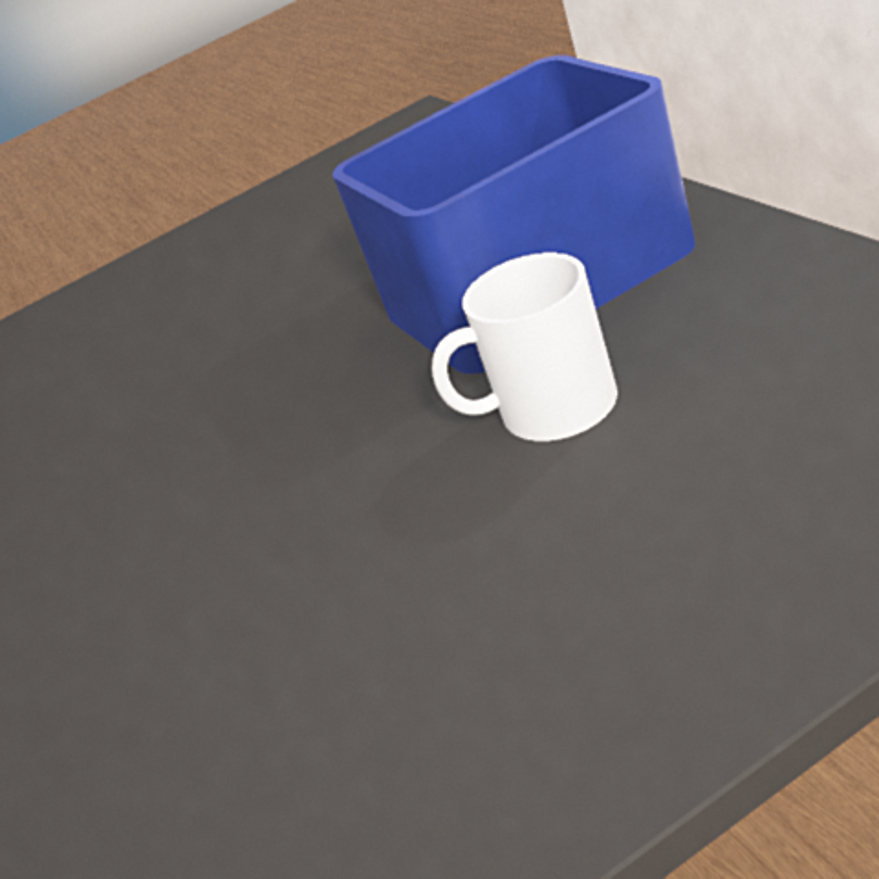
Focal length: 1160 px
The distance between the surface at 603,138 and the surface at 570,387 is 20.8 cm.
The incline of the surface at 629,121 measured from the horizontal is 90 deg.
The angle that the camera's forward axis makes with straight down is 56 deg.
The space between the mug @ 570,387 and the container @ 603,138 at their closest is 4.0 cm.
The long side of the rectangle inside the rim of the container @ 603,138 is 21.5 cm.
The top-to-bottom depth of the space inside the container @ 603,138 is 13.2 cm.
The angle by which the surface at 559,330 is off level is 90 deg.
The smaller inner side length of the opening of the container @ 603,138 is 15.4 cm.
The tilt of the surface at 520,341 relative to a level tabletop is 90 deg.
